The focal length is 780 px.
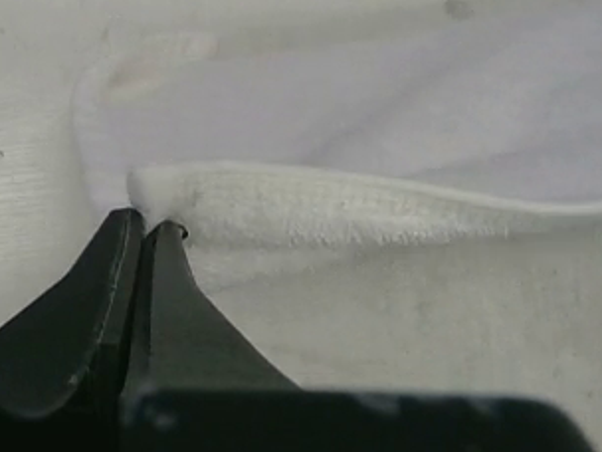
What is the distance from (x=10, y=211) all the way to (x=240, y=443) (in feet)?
1.325

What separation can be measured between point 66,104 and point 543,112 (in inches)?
11.07

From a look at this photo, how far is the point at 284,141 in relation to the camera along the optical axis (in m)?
0.443

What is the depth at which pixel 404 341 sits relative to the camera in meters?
0.475

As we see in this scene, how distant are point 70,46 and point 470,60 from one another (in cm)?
24.0

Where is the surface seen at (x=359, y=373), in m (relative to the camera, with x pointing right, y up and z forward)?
(0.031, -0.083, 0.465)

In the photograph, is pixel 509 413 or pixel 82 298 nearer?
pixel 509 413

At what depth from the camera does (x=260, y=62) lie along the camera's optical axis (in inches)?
17.75

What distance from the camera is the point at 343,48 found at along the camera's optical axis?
0.467m

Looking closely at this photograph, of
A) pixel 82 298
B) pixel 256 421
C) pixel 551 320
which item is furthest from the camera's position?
pixel 551 320

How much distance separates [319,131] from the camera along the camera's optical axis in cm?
45.0

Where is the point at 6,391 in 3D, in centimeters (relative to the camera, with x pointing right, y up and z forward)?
(-2.7, -1.5, 6.9)

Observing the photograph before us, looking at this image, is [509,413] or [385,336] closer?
[509,413]

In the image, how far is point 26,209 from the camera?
408 millimetres

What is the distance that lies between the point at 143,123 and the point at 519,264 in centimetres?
24.1

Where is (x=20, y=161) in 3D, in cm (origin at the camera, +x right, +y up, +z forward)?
(-15.3, 3.4, 40.8)

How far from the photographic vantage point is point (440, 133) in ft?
1.522

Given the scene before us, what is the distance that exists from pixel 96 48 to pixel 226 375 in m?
0.377

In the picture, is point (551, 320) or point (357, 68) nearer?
point (357, 68)

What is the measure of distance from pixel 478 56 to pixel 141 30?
0.673ft

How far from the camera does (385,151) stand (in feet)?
1.488

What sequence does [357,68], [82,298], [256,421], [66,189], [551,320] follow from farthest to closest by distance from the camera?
[551,320] > [357,68] > [66,189] > [82,298] > [256,421]

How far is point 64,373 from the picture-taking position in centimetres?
7.6
